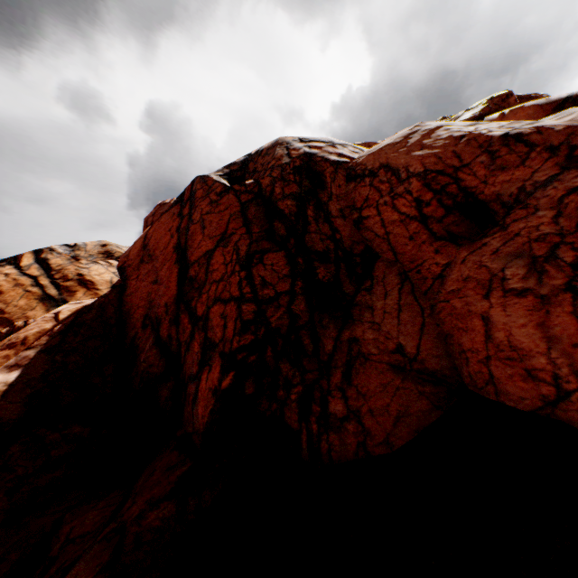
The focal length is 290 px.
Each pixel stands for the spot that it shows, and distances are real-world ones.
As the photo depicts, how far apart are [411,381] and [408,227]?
466 centimetres

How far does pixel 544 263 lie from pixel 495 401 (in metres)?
3.13

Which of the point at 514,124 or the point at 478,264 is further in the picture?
the point at 514,124

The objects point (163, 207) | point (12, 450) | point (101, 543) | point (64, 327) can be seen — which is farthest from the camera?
point (163, 207)

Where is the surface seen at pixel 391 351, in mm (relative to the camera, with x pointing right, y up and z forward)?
(2799, -1714, 7891)

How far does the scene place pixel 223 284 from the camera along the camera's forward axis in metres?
9.30

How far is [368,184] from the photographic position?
10.3m

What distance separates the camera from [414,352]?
7.73 m

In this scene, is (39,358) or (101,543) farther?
(39,358)

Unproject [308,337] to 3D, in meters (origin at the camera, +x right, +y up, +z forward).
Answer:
(0.55, -1.37, 8.18)

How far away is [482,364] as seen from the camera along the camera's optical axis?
6.59 meters

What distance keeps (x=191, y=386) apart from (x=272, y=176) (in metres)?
7.87

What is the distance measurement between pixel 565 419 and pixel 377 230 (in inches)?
261

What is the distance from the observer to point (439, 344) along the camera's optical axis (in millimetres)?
7684

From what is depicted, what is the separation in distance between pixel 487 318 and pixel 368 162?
6.76m

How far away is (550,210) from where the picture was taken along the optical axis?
6559 mm

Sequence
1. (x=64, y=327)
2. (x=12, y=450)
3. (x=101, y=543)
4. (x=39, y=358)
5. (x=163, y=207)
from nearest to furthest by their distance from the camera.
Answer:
1. (x=101, y=543)
2. (x=12, y=450)
3. (x=39, y=358)
4. (x=64, y=327)
5. (x=163, y=207)

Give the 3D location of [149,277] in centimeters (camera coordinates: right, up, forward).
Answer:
(-607, 49, 1257)

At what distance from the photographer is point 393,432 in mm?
6465

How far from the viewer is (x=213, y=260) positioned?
998 centimetres

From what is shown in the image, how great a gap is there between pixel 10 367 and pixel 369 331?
1279 cm

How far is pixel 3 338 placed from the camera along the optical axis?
15305 millimetres

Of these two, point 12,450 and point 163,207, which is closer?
point 12,450
